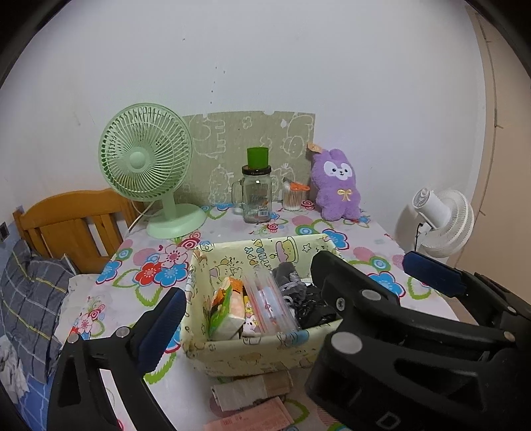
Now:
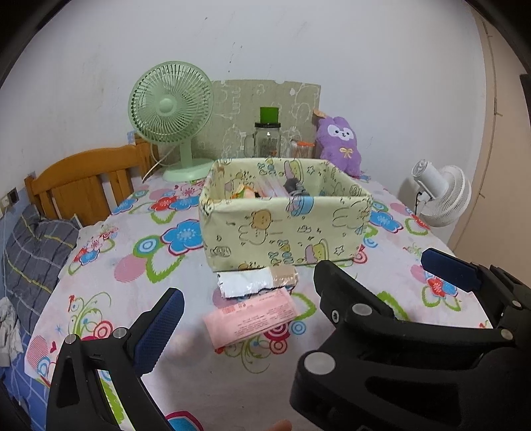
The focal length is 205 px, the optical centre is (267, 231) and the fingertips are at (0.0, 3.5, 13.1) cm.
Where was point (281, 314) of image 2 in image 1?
[275, 425]
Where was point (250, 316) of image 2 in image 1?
[247, 428]
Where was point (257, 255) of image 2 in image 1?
[249, 370]
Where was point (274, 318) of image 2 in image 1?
[269, 428]
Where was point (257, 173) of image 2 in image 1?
[245, 258]
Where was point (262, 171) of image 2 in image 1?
[250, 256]
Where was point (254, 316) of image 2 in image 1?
[250, 428]
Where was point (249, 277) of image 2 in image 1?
[243, 390]
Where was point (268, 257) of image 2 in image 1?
[261, 370]
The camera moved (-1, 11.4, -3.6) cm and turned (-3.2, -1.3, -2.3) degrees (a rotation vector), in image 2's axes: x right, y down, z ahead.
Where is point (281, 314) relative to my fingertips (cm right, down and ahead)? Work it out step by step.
Same point in image 1: (275, 425)
Lens distortion: too large to triangulate
Estimated depth ≈ 18.8 cm
Right of the camera ≈ 1.4 cm
Down from the camera ≈ 8.1 cm
Offset = (right, down, depth) − fingertips = (1.4, 8.1, 18.8) − (0.0, 3.5, 13.1) = (1.4, 4.6, 5.7) cm
If I closed now, would that point be between the fingertips? no
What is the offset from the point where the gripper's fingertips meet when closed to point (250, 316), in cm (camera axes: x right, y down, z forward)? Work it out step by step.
Same point in image 1: (247, 428)
Lens distortion: too large to triangulate
Estimated depth ≈ 18.3 cm
Right of the camera ≈ -1.6 cm
Down from the camera ≈ 8.1 cm
Offset = (right, down, depth) − fingertips = (-1.6, 8.1, 18.3) − (0.0, 3.5, 13.1) = (-1.6, 4.6, 5.2) cm
If I closed now, would that point be between the fingertips? no
